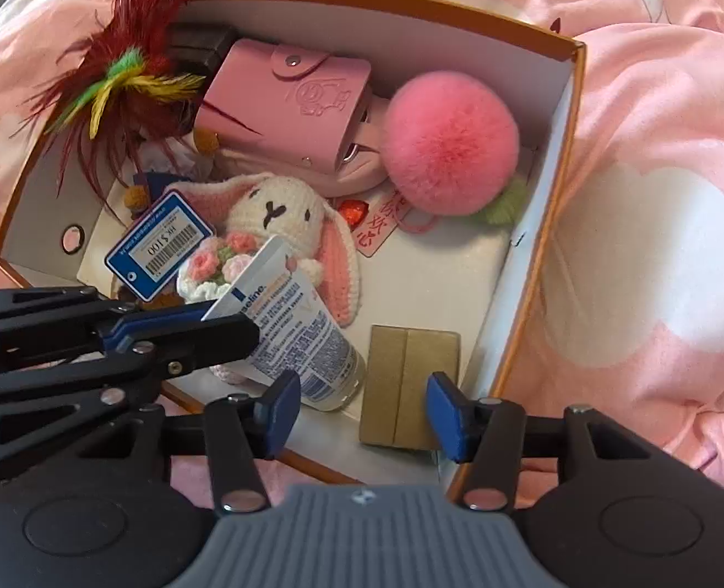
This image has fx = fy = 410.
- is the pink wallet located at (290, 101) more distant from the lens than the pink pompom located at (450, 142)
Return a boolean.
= True
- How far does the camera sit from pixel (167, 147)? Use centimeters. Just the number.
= 22.9
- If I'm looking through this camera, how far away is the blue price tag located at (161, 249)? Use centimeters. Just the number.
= 21.7
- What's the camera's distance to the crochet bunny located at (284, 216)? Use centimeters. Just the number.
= 22.8
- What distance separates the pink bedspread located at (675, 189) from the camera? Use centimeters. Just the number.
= 16.3
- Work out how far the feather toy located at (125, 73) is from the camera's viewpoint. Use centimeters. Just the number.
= 17.7
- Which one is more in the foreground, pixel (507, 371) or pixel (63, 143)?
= pixel (507, 371)
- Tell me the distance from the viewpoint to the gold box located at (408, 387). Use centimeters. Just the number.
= 19.5
